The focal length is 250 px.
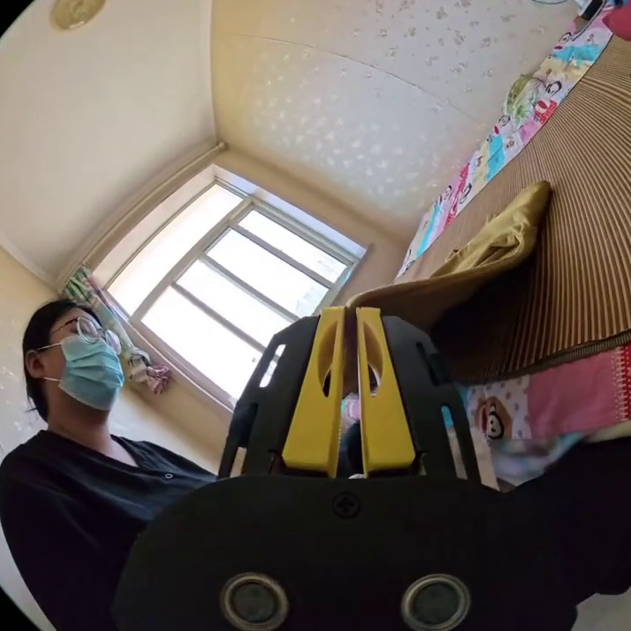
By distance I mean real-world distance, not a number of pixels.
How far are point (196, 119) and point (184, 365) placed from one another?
2.71 meters

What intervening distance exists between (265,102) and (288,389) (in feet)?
9.02

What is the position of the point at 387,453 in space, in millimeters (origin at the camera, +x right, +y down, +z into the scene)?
(19, 37, 59)

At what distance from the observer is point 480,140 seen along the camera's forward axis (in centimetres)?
118.6

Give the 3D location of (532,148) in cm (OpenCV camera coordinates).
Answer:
(68.9, -56.0, 49.6)

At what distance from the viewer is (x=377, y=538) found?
1.47 inches

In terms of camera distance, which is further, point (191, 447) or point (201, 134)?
point (201, 134)

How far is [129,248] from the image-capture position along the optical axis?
236.9 cm

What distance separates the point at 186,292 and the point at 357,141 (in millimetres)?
2105

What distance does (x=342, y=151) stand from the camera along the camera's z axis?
1.92 meters

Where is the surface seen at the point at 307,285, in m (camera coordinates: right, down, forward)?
(-0.077, -0.289, 2.436)

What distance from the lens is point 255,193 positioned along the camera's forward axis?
2.65 metres

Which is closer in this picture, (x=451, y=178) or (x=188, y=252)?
(x=451, y=178)

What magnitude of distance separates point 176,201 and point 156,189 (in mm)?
287

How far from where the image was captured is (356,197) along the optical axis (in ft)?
7.42

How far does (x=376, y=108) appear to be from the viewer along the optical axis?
4.696 ft

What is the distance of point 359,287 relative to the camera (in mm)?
2193

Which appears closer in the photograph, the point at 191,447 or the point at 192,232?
the point at 191,447

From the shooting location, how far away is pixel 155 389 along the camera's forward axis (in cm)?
177.1

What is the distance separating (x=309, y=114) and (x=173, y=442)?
113.54 inches

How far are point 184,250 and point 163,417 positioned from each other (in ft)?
5.62
